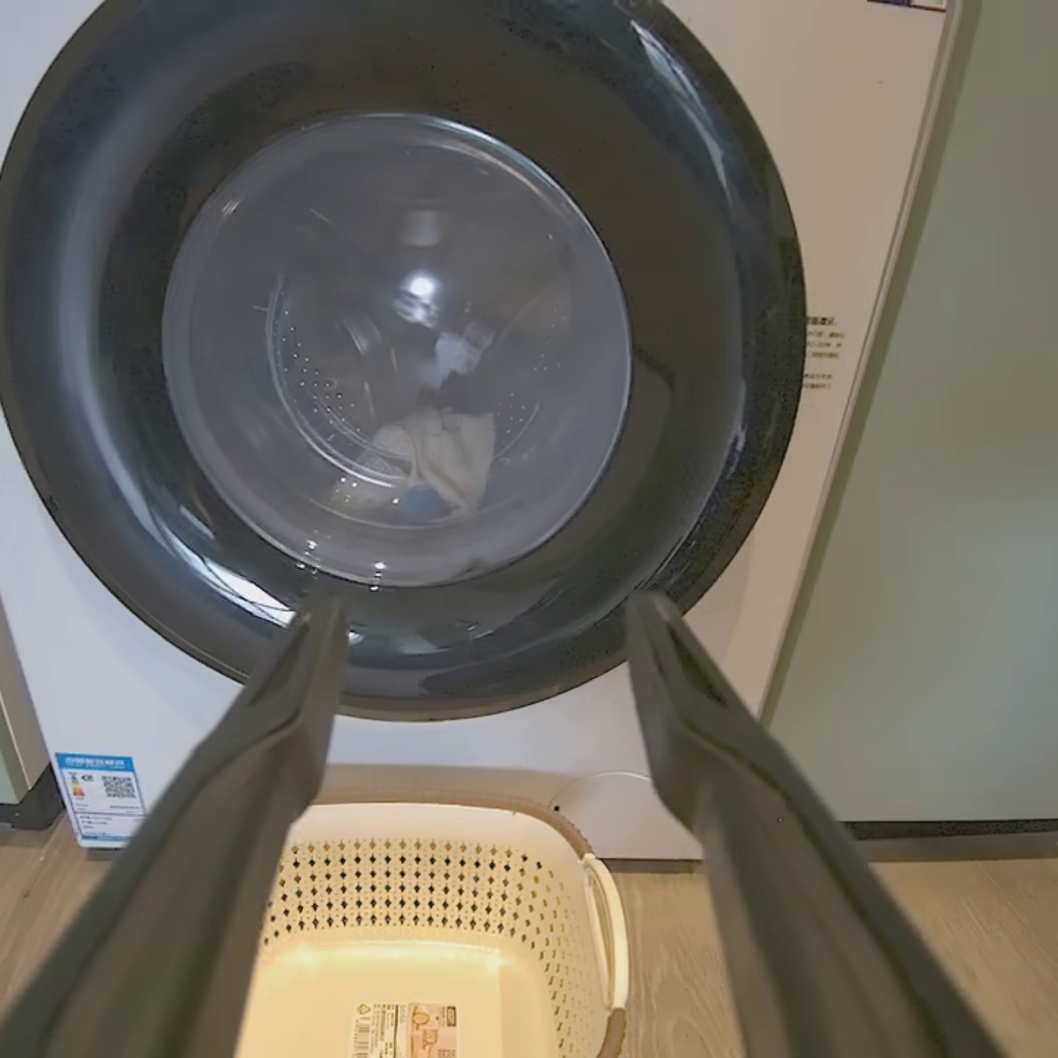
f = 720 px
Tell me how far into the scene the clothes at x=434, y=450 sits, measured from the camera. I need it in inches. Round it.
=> About 20 inches
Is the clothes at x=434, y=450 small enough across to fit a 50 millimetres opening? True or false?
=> False
